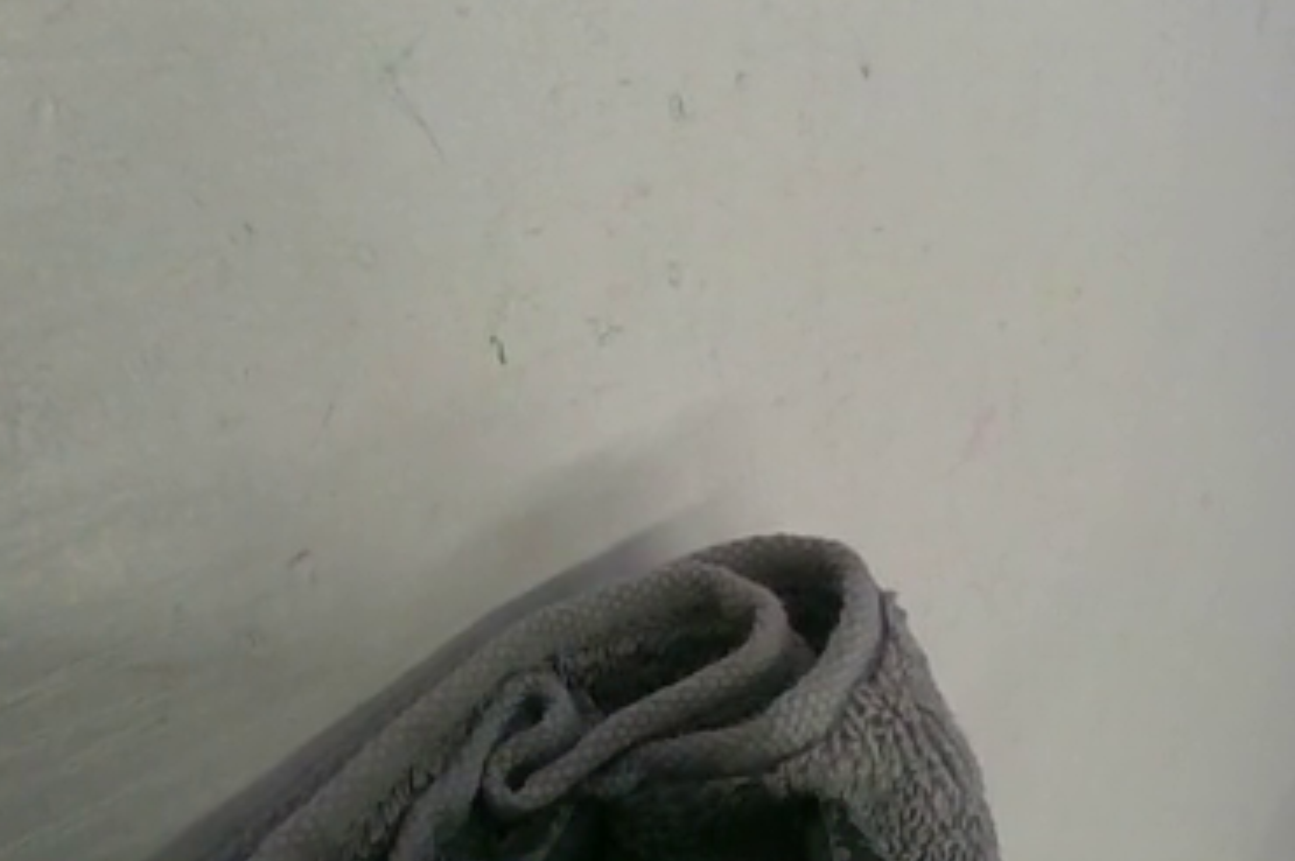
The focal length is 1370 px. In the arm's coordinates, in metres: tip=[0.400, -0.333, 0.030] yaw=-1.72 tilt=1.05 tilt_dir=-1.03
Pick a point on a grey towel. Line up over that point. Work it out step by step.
Grey towel: at (736, 684)
Going straight down, the gripper lands at: (696, 814)
Offset right in the picture ≈ 0.003 m
Offset up in the picture ≈ 0.015 m
Picture right, in the arm's axes = (cos(yaw), sin(yaw)) = (cos(-1.72), sin(-1.72)) = (-0.149, -0.989)
Picture up, in the arm's axes = (-sin(yaw), cos(yaw)) = (0.989, -0.149)
Move = offset right × picture right + offset up × picture up = 0.003 × (-0.149, -0.989) + 0.015 × (0.989, -0.149) = (0.014, -0.005) m
Goal = tip + move = (0.400, -0.333) + (0.014, -0.005) = (0.414, -0.338) m
Length of the move = √(0.014² + (-0.005)²) = 0.015 m
Lined up before the move (within 0.02 m)? 0.015 < 0.02, so yes
